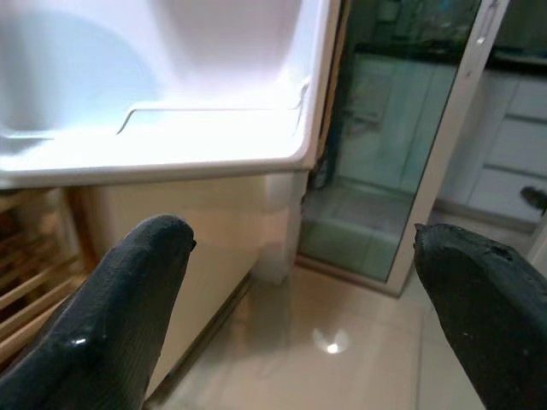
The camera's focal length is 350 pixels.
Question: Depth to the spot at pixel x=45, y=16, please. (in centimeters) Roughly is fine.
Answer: 31 centimeters

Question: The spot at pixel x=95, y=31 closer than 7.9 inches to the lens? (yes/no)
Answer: No

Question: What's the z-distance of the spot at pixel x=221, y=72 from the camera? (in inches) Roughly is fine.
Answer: 14 inches

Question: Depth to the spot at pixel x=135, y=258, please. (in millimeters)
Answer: 71 millimeters

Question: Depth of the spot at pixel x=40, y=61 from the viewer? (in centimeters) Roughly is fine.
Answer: 32 centimeters

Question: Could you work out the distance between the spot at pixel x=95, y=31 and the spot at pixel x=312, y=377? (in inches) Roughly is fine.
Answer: 34 inches

